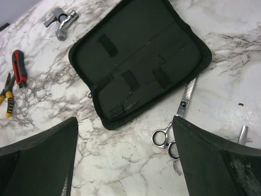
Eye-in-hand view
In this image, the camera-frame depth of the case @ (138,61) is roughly 28.9 centimeters.
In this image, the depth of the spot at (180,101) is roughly 24.6 centimeters.
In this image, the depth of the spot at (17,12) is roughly 59.3 centimeters.
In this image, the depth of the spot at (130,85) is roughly 28.6 centimeters.
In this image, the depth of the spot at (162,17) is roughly 28.1 centimeters.
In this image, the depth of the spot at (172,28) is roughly 27.4 centimeters.
